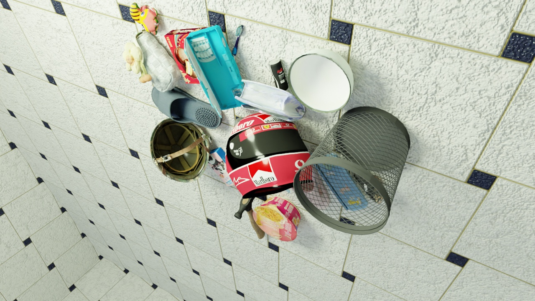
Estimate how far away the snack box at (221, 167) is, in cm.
138.4
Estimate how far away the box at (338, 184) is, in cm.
110.2
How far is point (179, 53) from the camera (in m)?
1.06
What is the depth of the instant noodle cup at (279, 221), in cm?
137.3
